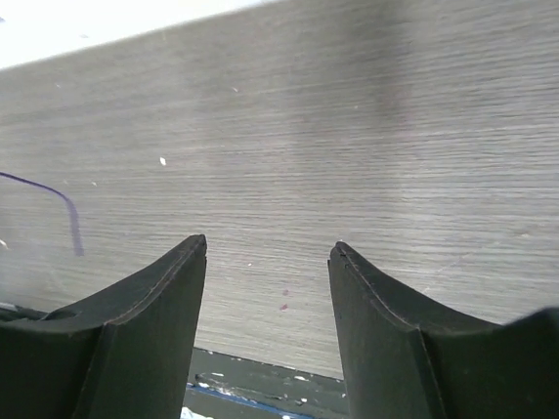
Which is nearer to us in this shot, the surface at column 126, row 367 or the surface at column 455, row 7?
The surface at column 126, row 367
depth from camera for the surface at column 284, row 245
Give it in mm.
Around 263 millimetres
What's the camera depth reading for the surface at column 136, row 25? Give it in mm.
Around 184 millimetres
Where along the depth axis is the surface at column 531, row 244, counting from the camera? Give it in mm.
Around 200 millimetres
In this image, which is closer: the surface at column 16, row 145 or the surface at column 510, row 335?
The surface at column 510, row 335
